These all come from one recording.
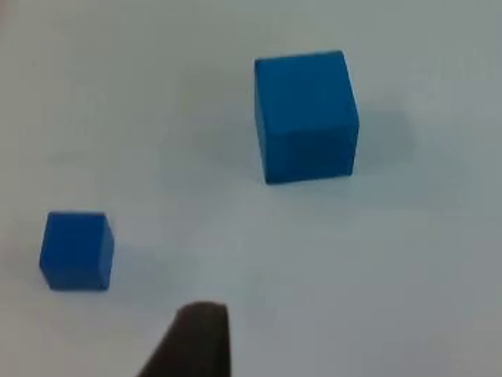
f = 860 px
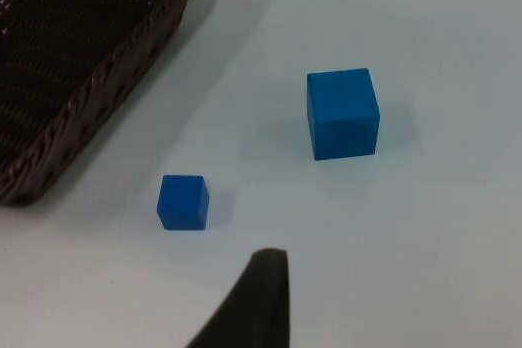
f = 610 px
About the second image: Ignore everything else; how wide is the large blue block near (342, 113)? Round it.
2in

